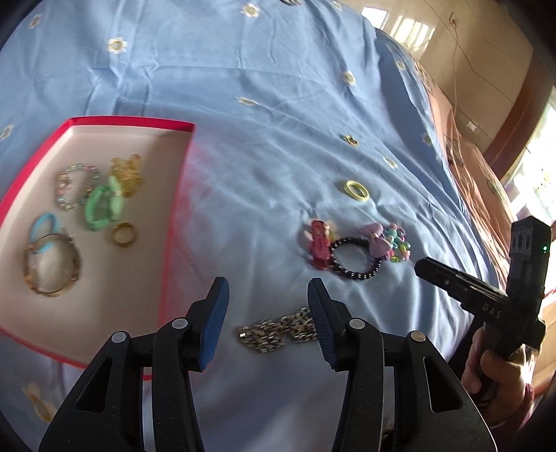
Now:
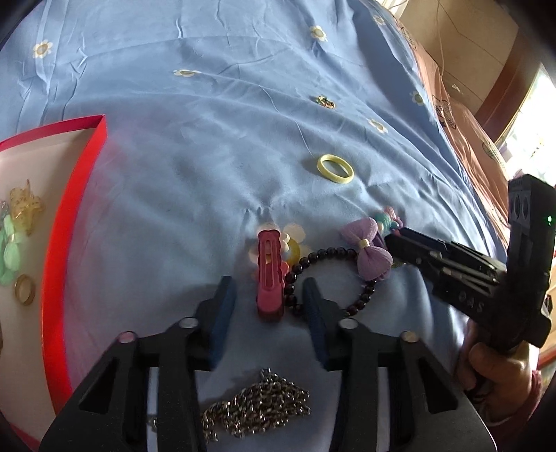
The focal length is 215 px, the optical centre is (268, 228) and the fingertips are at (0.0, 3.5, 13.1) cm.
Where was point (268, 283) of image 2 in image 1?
[320, 246]
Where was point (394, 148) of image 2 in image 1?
[400, 181]
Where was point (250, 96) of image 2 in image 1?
[298, 131]
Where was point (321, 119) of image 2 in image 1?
[348, 154]
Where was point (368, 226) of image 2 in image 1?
[377, 227]
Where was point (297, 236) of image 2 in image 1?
[332, 228]
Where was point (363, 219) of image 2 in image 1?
[374, 224]
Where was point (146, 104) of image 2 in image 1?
[225, 123]
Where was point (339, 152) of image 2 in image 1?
[359, 179]
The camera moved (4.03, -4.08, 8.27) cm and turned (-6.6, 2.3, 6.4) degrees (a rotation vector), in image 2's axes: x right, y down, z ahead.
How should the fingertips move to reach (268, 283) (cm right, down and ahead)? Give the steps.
Same point in image 1: (320, 246)
Lens distortion: small
Corrected for the turn = (320, 246) rotated by (6.6, -2.3, -6.4) degrees = (311, 216)
Shift in y = 216 - 283 = -67 px
Pixels from centre = 216 - 228 = -12 px
Depth = (focal length * move down - pixels from centre * move ahead) / shift = (215 * (-4.08) - (-12) * 8.27) / (-67) = (-877.2 - (-99.24)) / (-67) = -777.96 / (-67) = 11.6 cm
Right of the camera = (x - centre x) * depth / focal length = (268 - 268) * 11.6 / 215 = 0.0 cm
Down from the camera = (y - centre y) * depth / focal length = (283 - 228) * 11.6 / 215 = 3.0 cm
Offset = (right, down, depth) - fingertips = (0.0, 3.0, 11.6) - (0.0, 3.5, 13.1) = (0.0, -0.5, -1.5) cm
Between the fingers? yes
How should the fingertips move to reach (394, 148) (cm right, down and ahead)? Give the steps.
Same point in image 1: (400, 181)
Lens distortion: too large to triangulate
Depth ≈ 25.1 cm
Right of the camera ≈ 18.0 cm
Down from the camera ≈ -11.3 cm
Offset = (right, down, depth) - fingertips = (18.0, -11.3, 25.1) - (0.0, 3.5, 13.1) = (18.0, -14.8, 12.0) cm
Between the fingers? no
